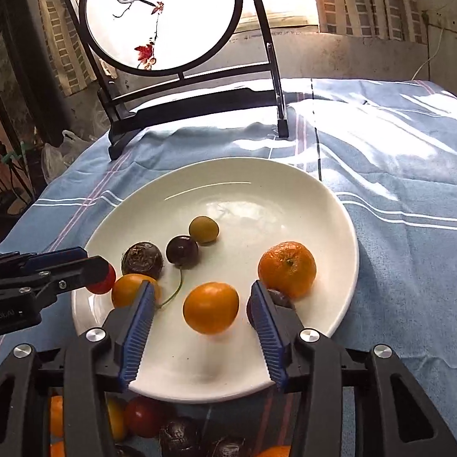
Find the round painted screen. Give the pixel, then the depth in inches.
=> [161, 5], 12.8 inches
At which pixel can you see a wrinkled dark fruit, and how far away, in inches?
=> [142, 258], 9.1 inches
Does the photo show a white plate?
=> yes
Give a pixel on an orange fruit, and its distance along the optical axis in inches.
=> [211, 307], 6.1 inches
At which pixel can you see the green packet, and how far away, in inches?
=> I'd need a view that shows the green packet, and this one doesn't.
